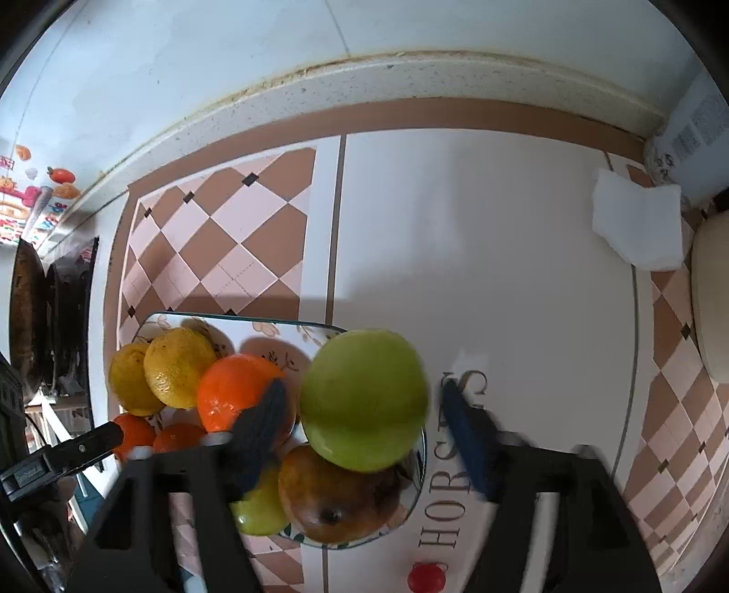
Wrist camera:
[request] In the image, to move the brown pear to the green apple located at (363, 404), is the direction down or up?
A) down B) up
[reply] B
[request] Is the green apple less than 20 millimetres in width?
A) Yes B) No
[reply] B
